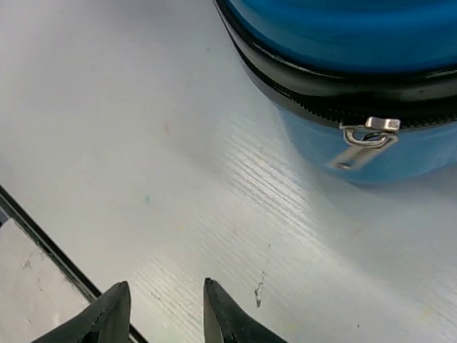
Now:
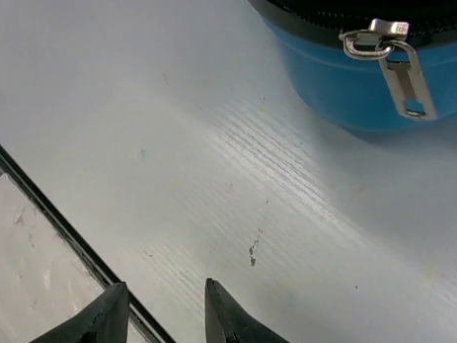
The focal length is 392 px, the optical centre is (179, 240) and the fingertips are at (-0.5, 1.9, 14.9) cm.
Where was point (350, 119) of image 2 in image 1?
[348, 174]
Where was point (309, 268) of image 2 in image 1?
[312, 308]
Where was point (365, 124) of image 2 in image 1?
[362, 177]
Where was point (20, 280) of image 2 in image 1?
[29, 324]
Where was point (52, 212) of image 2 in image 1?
[59, 255]
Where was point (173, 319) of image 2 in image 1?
out of view
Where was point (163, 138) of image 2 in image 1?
[166, 185]
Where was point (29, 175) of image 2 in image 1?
[33, 219]
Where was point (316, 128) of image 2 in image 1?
[313, 176]
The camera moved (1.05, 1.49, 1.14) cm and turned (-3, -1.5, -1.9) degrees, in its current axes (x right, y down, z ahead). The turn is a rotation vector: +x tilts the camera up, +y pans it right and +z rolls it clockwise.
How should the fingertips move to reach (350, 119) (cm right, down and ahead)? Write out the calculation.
In image 1: (348, 174)
Lens distortion: small
Without the rotation = (348, 174) rotated by (3, 1.5, 1.9) degrees = (365, 158)
Shift in y = 158 - 119 = 39 px
Pixels from centre = 158 - 240 = -82 px
Depth = (focal length * move down - pixels from centre * move ahead) / shift = (392 * 1.49 - (-82) * 1.14) / 39 = (584.08 - (-93.48)) / 39 = 677.56 / 39 = 17.4 cm
Right of the camera = (x - centre x) * depth / focal length = (350 - 179) * 17.4 / 392 = 7.6 cm
Down from the camera = (y - centre y) * depth / focal length = (119 - 240) * 17.4 / 392 = -5.4 cm
From the fingertips = (right, down, depth) - fingertips = (7.6, -5.4, 17.4) - (-0.5, 1.9, 14.9) = (8.1, -7.3, 2.5) cm
Would closing now pinch that exact spot? no
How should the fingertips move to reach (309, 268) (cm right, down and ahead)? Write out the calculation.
In image 1: (312, 308)
Lens distortion: small
Without the rotation = (312, 308) rotated by (3, 1.5, 1.9) degrees = (320, 292)
Shift in y = 292 - 268 = 24 px
Pixels from centre = 292 - 240 = 52 px
Depth = (focal length * move down - pixels from centre * move ahead) / shift = (392 * 1.49 - 52 * 1.14) / 24 = (584.08 - 59.28) / 24 = 524.8 / 24 = 21.9 cm
Right of the camera = (x - centre x) * depth / focal length = (309 - 179) * 21.9 / 392 = 7.3 cm
Down from the camera = (y - centre y) * depth / focal length = (268 - 240) * 21.9 / 392 = 1.6 cm
From the fingertips = (right, down, depth) - fingertips = (7.3, 1.6, 21.9) - (-0.5, 1.9, 14.9) = (7.8, -0.3, 7.0) cm
Would closing now pinch that exact spot? no
